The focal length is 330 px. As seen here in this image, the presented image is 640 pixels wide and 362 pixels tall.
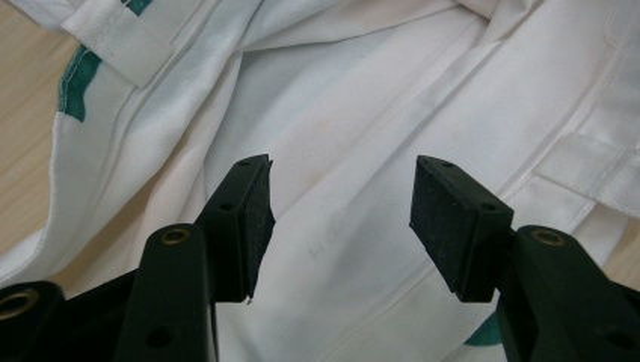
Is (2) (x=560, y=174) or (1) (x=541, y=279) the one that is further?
(2) (x=560, y=174)

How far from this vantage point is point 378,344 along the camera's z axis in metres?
0.131

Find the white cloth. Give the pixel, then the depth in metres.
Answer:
(363, 113), 0.194 metres

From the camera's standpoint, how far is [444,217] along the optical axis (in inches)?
3.55

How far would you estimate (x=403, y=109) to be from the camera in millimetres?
191

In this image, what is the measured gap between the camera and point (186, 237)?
7.3 cm

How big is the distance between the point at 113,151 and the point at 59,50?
0.160 metres

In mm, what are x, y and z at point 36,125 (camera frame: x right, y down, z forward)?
(-192, -37, 220)

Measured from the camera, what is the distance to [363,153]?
185 millimetres

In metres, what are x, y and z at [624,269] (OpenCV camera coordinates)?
(0.143, 0.042, 0.153)

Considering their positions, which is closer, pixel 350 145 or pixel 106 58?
pixel 106 58

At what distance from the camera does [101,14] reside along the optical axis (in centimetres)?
13.1

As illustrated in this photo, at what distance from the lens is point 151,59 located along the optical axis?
0.147 metres

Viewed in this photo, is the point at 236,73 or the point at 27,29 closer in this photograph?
the point at 236,73

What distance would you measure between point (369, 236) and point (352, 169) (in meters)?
0.043

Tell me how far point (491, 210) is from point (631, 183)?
0.279 feet

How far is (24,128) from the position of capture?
0.220 metres

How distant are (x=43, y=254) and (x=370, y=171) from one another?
0.488 feet
